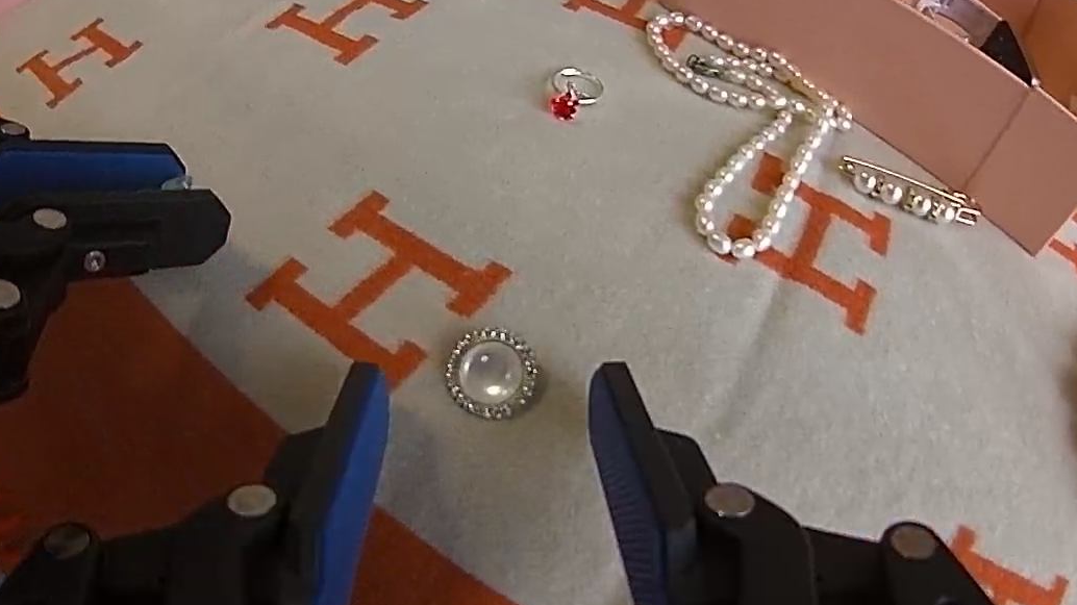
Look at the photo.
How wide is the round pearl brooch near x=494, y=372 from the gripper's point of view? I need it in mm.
21
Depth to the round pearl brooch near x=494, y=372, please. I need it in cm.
13.7
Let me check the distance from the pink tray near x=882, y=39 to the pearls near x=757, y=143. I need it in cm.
5.4
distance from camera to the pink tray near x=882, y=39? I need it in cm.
16.3
